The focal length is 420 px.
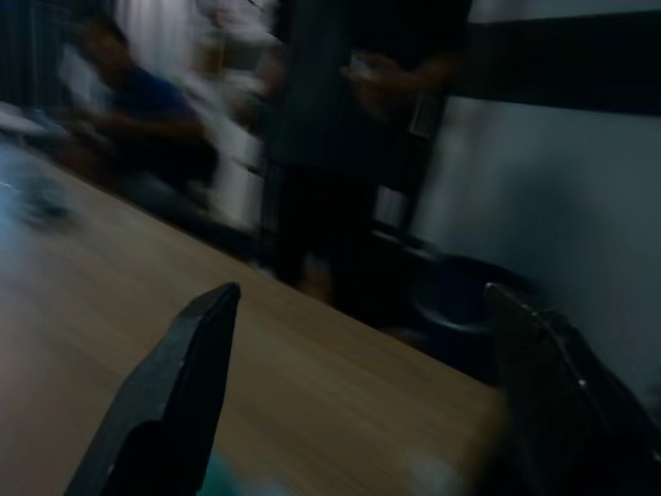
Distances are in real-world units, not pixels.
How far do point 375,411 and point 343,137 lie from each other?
0.706 meters

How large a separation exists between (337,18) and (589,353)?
958mm

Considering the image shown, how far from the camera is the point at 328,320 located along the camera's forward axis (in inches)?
17.65

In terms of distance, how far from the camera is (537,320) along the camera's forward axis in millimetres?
82

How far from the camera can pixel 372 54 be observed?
0.891 metres

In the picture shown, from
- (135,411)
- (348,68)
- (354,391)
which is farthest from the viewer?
(348,68)

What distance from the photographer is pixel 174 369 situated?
70mm

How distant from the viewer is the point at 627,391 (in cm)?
7.1

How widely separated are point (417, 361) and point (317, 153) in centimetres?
63.7

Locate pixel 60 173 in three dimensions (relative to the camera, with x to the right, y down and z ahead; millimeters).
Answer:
(-485, -127, 741)

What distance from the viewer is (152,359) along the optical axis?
0.075m

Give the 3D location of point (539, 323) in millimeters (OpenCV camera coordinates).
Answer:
(40, 15, 81)

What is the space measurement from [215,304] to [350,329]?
0.362 m

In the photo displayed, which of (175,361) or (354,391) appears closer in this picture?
(175,361)

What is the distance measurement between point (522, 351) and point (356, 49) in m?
0.922

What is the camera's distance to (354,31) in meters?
0.892

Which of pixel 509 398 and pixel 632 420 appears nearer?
pixel 632 420

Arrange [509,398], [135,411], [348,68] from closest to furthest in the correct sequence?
[135,411]
[509,398]
[348,68]

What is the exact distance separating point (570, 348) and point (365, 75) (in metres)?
0.837

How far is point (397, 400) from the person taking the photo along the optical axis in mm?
344

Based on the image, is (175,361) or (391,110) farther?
(391,110)

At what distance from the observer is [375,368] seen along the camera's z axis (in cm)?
38.2

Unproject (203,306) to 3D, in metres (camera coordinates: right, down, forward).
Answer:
(-0.028, 0.013, 0.089)
